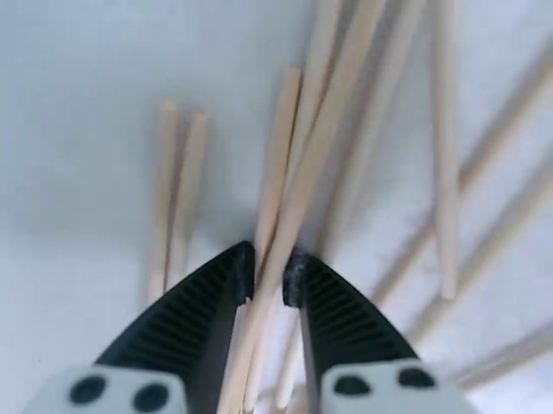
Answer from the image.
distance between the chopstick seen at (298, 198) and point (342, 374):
5.3 centimetres
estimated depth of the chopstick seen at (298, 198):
11.7 centimetres
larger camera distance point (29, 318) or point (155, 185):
point (29, 318)
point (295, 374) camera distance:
15.1 centimetres
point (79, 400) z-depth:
7.1 centimetres
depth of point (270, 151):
11.2 centimetres
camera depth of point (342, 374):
7.8 centimetres
